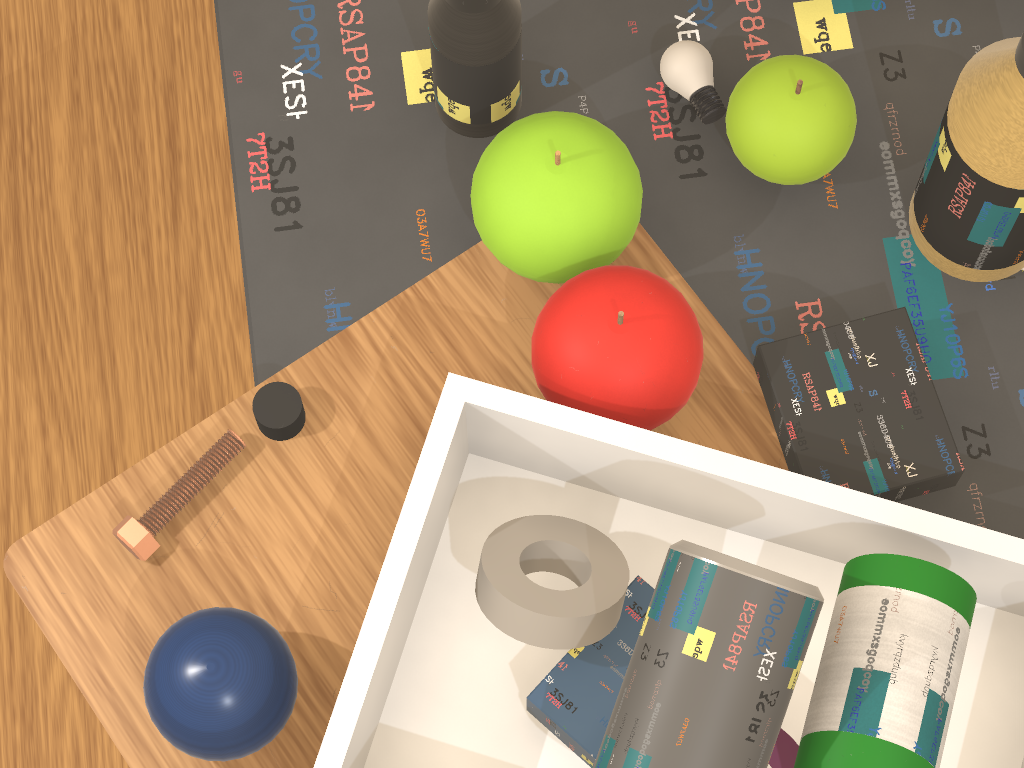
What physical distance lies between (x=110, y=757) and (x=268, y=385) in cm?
65.6

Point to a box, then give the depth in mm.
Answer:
(860, 408), 1013 mm

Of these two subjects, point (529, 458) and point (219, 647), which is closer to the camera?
point (219, 647)

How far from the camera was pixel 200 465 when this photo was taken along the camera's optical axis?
1.019 meters

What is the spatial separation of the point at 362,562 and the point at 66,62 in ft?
2.940

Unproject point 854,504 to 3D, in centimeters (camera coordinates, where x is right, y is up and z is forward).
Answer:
(14.7, -5.2, 94.7)

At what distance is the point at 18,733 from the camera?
160.5 cm

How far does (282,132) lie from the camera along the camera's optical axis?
1.092 metres

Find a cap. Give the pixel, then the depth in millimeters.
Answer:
(279, 411), 1023 millimeters

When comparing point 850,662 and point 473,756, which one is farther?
point 473,756

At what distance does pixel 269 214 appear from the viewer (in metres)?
1.077

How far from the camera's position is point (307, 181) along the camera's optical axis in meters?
1.083

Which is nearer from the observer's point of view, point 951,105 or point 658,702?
point 658,702

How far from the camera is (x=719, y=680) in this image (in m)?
0.864

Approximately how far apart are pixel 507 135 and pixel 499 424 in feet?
0.457

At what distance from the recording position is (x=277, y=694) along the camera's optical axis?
944 millimetres

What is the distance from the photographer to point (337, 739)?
91.3cm

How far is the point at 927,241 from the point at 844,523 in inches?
6.63

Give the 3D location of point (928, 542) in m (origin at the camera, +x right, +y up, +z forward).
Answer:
(0.179, -0.068, 0.948)
